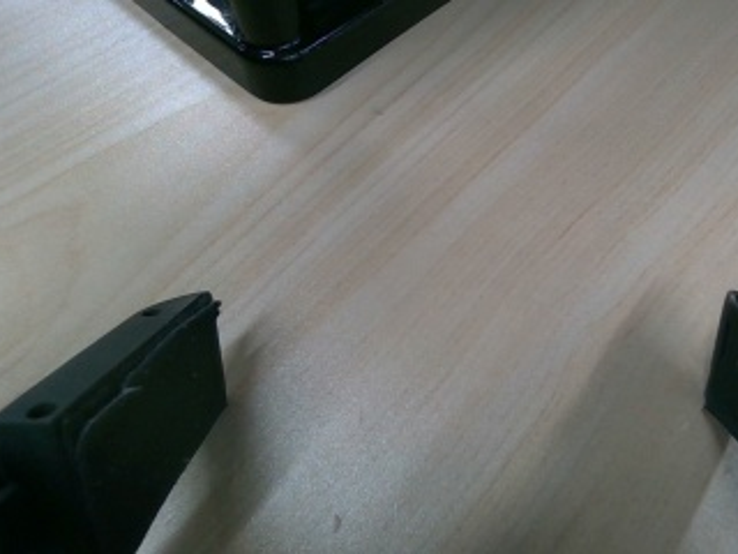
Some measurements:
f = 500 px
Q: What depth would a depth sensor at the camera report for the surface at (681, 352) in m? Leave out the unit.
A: 0.10
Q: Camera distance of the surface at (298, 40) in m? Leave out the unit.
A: 0.12
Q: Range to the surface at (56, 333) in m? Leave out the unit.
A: 0.11
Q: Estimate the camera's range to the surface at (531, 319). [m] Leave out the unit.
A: 0.10
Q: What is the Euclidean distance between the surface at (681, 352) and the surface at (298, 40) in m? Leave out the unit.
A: 0.11
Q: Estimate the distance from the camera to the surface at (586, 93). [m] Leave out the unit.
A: 0.13
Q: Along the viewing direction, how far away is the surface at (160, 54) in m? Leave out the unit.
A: 0.14
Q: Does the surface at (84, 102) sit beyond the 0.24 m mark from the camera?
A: no
